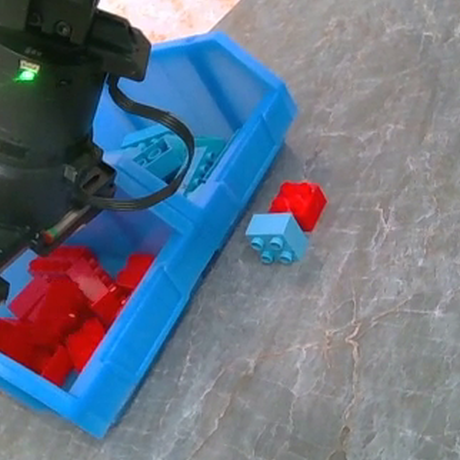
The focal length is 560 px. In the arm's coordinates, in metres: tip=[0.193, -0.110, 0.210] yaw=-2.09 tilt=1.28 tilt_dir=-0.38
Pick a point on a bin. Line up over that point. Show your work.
Bin: at (157, 340)
Spot straight below the gripper: below the picture
Gap right in the picture ~ -0.154 m
Gap up in the picture ~ 0.177 m
Picture right, in the arm's axes = (cos(yaw), sin(yaw)) = (cos(-2.09), sin(-2.09)) = (-0.496, -0.868)
Picture up, in the arm's axes = (-sin(yaw), cos(yaw)) = (0.868, -0.496)
Move = gap right * picture right + gap up * picture up = -0.154 * (-0.496, -0.868) + 0.177 * (0.868, -0.496) = (0.230, 0.046) m
Target = tip + move = (0.193, -0.110) + (0.230, 0.046) = (0.423, -0.064) m
Distance to move = sqrt(0.230**2 + 0.046**2) = 0.235 m
Lined up before moving (within 0.02 m)? 0.235 >= 0.02, so no
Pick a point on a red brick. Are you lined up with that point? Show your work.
Red brick: at (297, 205)
Spot straight below the gripper: below the picture
Gap right in the picture ~ -0.047 m
Gap up in the picture ~ 0.267 m
Picture right, in the arm's axes = (cos(yaw), sin(yaw)) = (cos(-2.09), sin(-2.09)) = (-0.496, -0.868)
Picture up, in the arm's axes = (-sin(yaw), cos(yaw)) = (0.868, -0.496)
Move = gap right * picture right + gap up * picture up = -0.047 * (-0.496, -0.868) + 0.267 * (0.868, -0.496) = (0.255, -0.092) m
Target = tip + move = (0.193, -0.110) + (0.255, -0.092) = (0.448, -0.202) m
Distance to move = sqrt(0.255**2 + (-0.092)**2) = 0.271 m
Lined up (within 0.02 m)? 0.271 >= 0.02, so no
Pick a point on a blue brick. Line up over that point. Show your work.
Blue brick: at (276, 239)
Spot straight below the gripper: below the picture
Gap right in the picture ~ -0.062 m
Gap up in the picture ~ 0.231 m
Picture right, in the arm's axes = (cos(yaw), sin(yaw)) = (cos(-2.09), sin(-2.09)) = (-0.496, -0.868)
Picture up, in the arm's axes = (-sin(yaw), cos(yaw)) = (0.868, -0.496)
Move = gap right * picture right + gap up * picture up = -0.062 * (-0.496, -0.868) + 0.231 * (0.868, -0.496) = (0.231, -0.061) m
Target = tip + move = (0.193, -0.110) + (0.231, -0.061) = (0.424, -0.171) m
Distance to move = sqrt(0.231**2 + (-0.061)**2) = 0.239 m
Lined up before moving (within 0.02 m)? 0.239 >= 0.02, so no
